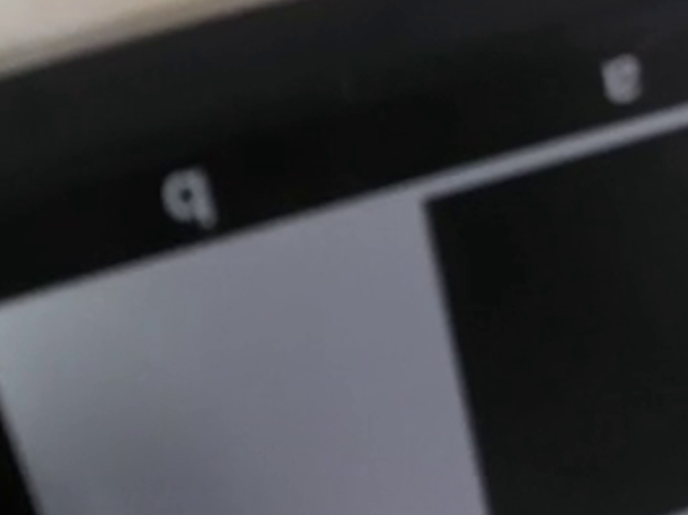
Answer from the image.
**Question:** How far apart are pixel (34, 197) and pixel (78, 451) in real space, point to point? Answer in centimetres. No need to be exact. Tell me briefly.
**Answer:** Pixel (34, 197) and pixel (78, 451) sit about 2 centimetres from each other.

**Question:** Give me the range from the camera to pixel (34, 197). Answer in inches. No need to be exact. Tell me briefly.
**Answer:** From the viewpoint of this photo, pixel (34, 197) is 3 inches away.

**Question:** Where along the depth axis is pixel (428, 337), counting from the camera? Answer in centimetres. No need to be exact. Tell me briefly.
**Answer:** Pixel (428, 337) lies at roughly 9 centimetres from the camera.

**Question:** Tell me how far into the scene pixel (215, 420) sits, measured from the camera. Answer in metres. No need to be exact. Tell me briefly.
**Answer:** Pixel (215, 420) is at a depth of 0.09 metres.

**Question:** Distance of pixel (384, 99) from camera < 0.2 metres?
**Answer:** yes

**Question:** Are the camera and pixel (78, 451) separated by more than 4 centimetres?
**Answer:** yes

